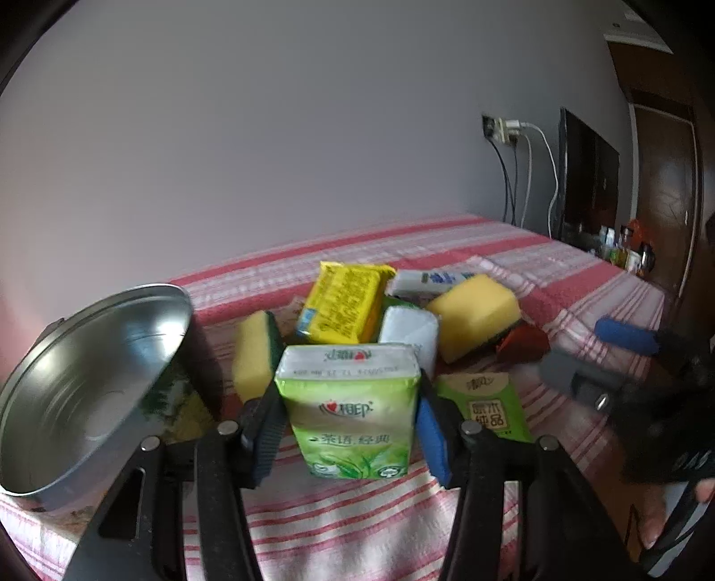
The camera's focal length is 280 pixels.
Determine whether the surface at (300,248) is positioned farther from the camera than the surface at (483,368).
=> Yes
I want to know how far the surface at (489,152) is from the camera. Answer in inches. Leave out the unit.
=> 25.6
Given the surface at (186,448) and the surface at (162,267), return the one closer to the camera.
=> surface at (186,448)
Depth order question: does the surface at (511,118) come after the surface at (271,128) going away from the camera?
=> Yes
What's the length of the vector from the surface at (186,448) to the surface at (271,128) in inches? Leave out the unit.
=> 21.0
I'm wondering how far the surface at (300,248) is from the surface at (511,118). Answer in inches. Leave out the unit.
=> 32.7
